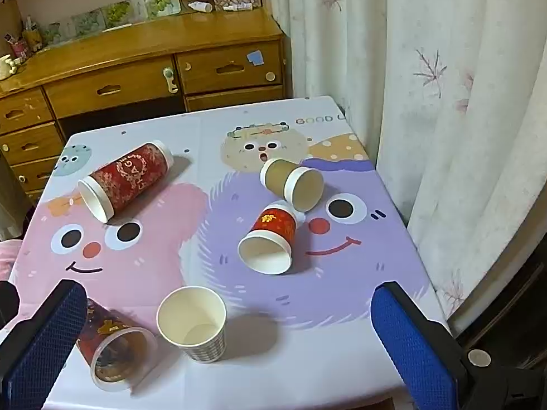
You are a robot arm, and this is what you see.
**Question:** How long would the tan cup at 299,186 be if I held it up to a ruler (cm)? A rough figure will do. Answer in JSON.
**Answer:** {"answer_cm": 11}

**Question:** Is the tan cup at 299,186 more than 2.6 cm wide, edge to edge? Answer in JSON.
**Answer:** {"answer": true}

**Question:** Tell me the actual length of the small red cup at 107,191. Give it in cm. A rough figure will do. Answer in JSON.
**Answer:** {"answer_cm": 19}

**Question:** From where this photo was taken, how far away is the tan cup at 299,186 (cm)? A rough figure will do. Answer in JSON.
**Answer:** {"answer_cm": 52}

**Question:** Tell me the distance from the camera to the wooden dresser at 209,59. Give it in cm. A rough figure will do. Answer in JSON.
**Answer:** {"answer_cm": 110}

